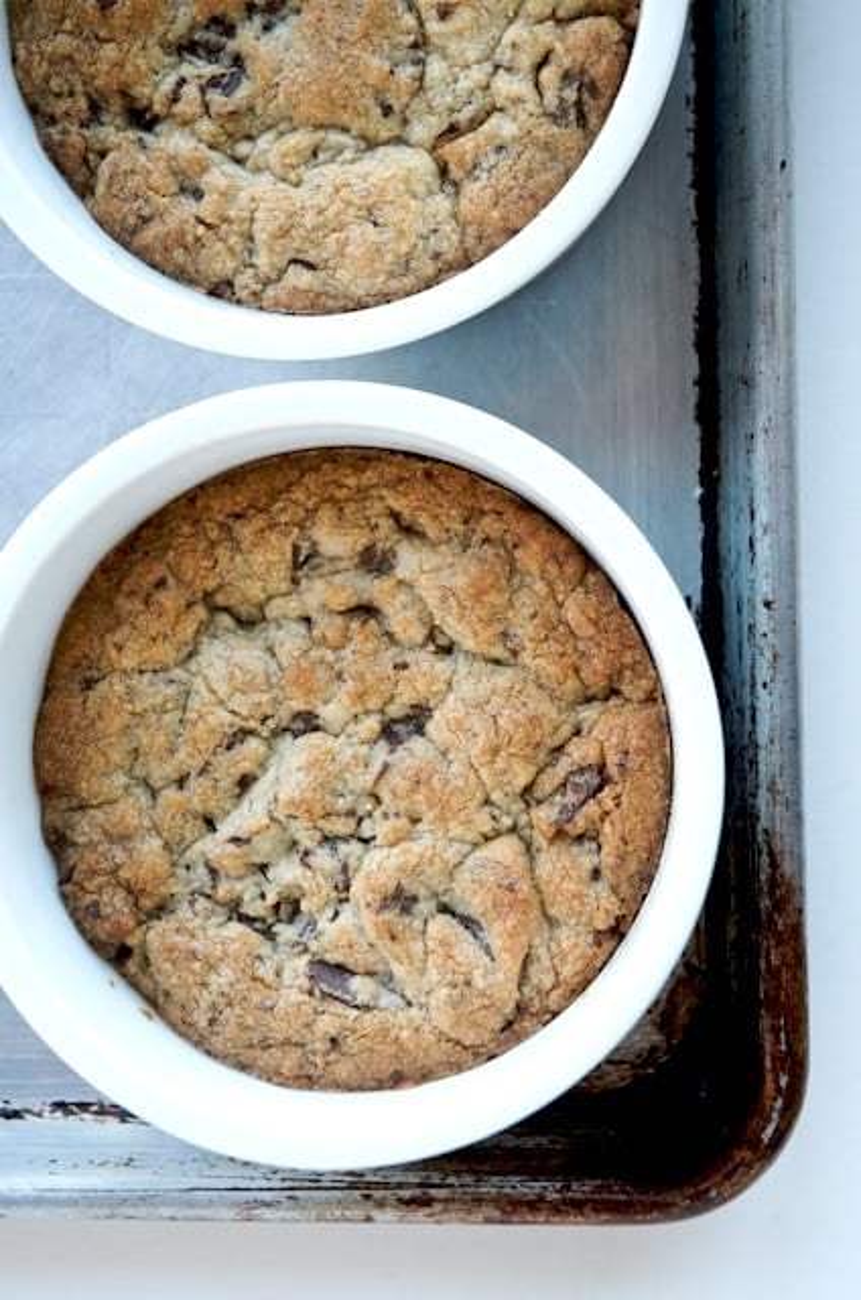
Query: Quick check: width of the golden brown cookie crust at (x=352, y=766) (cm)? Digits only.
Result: 9
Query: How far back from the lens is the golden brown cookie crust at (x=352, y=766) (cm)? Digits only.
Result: 37
